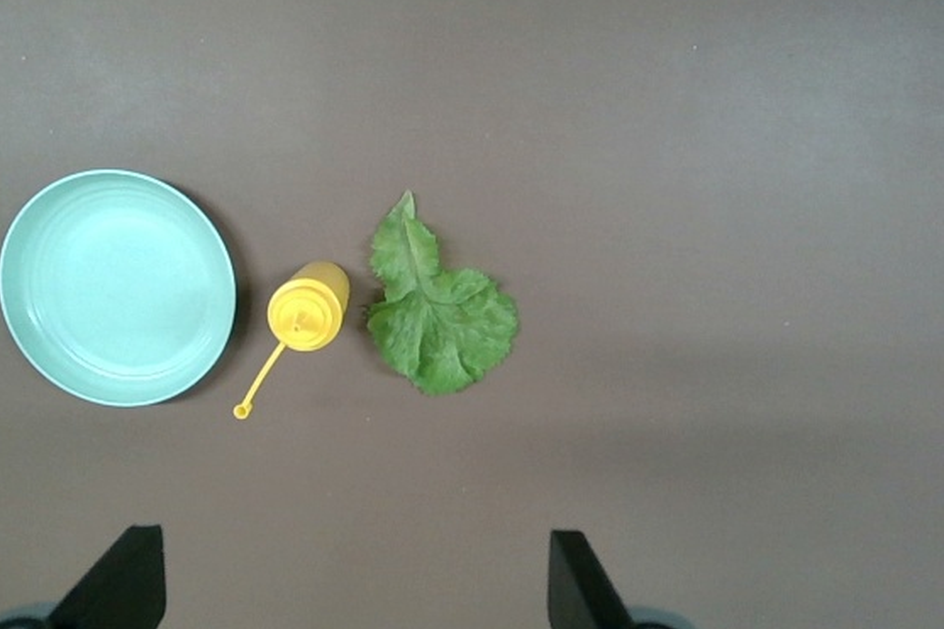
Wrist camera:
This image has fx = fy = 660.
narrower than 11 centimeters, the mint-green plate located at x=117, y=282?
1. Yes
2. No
2.
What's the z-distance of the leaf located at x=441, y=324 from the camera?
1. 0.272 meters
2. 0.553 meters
2.
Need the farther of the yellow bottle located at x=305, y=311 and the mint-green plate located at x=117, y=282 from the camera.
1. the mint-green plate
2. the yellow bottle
1.
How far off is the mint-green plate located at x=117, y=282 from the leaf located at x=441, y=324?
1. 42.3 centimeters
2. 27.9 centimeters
2.
